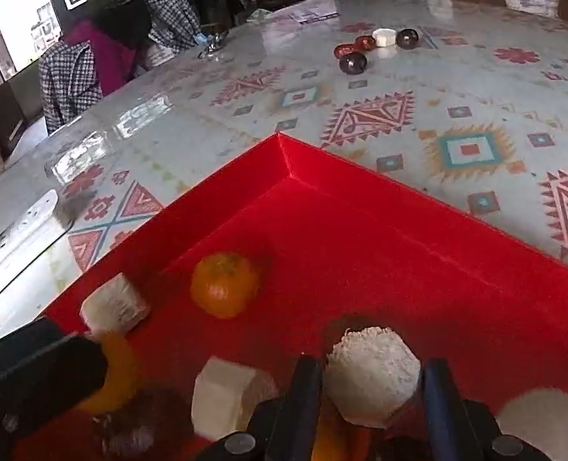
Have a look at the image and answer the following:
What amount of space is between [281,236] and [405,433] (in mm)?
128

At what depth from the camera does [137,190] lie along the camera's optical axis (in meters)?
0.330

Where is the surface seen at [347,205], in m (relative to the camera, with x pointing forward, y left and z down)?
(0.228, -0.036, -0.014)

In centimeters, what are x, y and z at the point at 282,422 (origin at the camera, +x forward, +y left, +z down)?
(8.4, 0.2, 4.3)

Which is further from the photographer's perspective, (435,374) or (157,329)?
(157,329)

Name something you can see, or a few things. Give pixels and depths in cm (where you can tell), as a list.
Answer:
- shallow red tray (506, 232)
- cut white chunk (115, 305): 19.4 cm

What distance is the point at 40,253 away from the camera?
31.2cm

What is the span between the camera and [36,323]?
5.56 inches

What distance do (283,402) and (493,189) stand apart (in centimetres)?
18.6

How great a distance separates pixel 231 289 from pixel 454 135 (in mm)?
193

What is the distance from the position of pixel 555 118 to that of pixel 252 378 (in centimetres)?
28.8

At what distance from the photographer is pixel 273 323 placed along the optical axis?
18.6 centimetres

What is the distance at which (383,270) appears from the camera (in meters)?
0.189

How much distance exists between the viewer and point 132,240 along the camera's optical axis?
215 mm

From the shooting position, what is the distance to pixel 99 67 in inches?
35.28

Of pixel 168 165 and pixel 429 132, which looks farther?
pixel 168 165

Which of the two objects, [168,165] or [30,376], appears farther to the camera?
[168,165]

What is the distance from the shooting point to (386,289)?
0.593 feet
